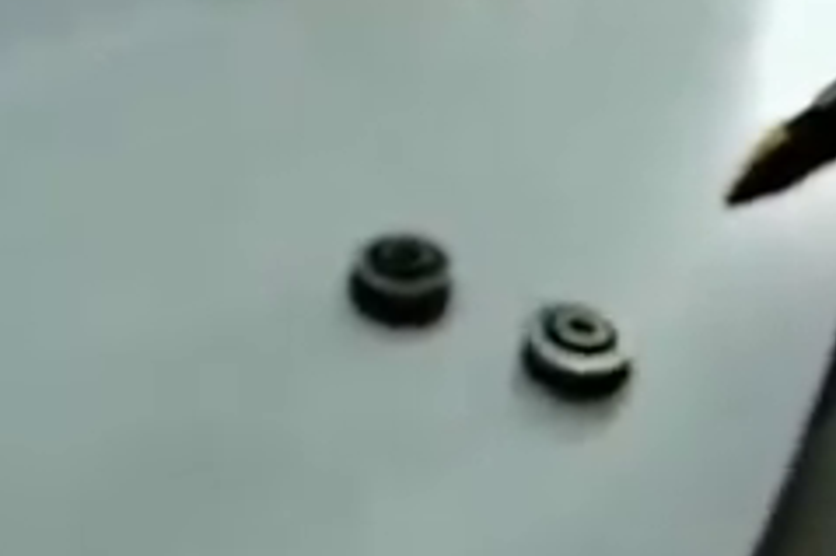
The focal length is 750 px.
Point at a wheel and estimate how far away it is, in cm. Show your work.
Location: (400, 278)
Edges: (348, 281), (452, 281)
Apparent size = 452 − 348 = 104 px
Actual size ≈ 4.2 cm
Distance from the camera = focal length × actual size ÷ apparent size = 750 × 4.2 ÷ 104 = 30.3 cm
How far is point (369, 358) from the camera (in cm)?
28.4
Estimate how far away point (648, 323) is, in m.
0.318
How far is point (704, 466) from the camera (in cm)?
25.4
